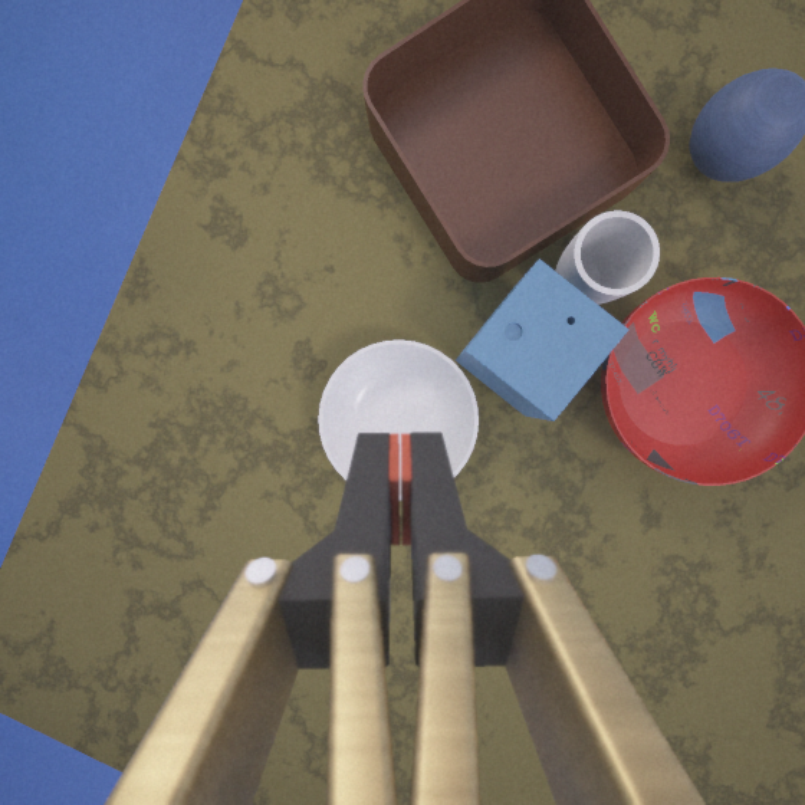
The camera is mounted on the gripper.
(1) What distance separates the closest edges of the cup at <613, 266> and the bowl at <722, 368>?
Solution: Approximately 1.4 centimetres.
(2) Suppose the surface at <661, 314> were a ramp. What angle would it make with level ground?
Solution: Approximately 32°.
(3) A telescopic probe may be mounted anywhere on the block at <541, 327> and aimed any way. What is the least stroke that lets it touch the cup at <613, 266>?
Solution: Approximately 0.9 centimetres.
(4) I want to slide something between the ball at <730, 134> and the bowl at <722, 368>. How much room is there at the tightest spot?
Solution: Approximately 7.5 centimetres.
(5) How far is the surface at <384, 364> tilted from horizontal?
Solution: Approximately 41°.
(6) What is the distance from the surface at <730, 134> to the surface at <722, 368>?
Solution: Approximately 16.2 centimetres.
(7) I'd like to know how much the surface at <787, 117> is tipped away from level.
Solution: Approximately 22°.
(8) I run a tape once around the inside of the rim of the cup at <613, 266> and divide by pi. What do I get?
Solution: Approximately 4.6 centimetres.
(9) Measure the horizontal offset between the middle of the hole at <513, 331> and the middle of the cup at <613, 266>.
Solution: Approximately 8.5 centimetres.
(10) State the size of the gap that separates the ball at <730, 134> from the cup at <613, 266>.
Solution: Approximately 8.3 centimetres.
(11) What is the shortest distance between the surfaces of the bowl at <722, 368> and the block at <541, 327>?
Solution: Approximately 0.7 centimetres.
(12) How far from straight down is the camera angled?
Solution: Approximately 2°.
